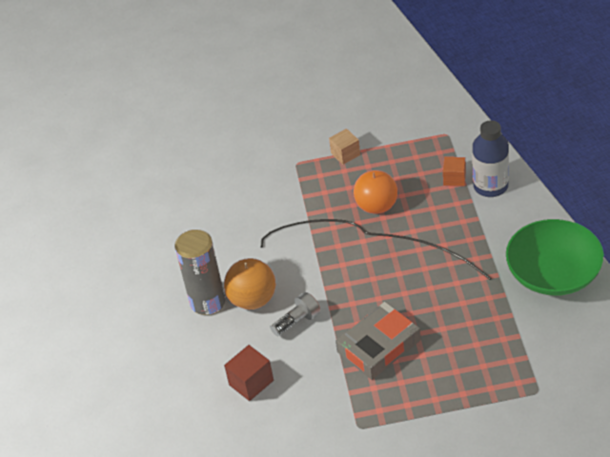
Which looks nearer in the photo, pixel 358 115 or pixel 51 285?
pixel 51 285

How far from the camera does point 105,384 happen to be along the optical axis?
1920mm

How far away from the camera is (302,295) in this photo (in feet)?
6.38

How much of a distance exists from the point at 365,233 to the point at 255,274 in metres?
0.20

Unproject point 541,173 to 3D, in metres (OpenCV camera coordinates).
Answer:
(0.542, -0.125, 3.145)

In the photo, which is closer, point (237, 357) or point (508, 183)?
point (237, 357)

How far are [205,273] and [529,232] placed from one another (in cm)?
47.3

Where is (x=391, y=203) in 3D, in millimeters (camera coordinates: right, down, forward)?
(129, -38, 2057)

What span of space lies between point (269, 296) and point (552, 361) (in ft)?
1.33

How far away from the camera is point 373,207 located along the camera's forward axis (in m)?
2.05

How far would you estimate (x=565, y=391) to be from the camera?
1.83m

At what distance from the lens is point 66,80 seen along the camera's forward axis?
2374 mm

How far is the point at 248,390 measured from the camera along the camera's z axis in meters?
1.86

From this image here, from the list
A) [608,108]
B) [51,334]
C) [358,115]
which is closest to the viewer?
[51,334]

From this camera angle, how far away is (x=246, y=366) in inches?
73.08

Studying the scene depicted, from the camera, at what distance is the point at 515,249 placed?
197.9cm

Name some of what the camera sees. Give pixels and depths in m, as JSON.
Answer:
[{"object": "cube", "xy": [454, 171], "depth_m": 2.083}, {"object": "bowl", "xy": [554, 256], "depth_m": 1.986}]

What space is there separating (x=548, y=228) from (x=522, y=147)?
4.065ft
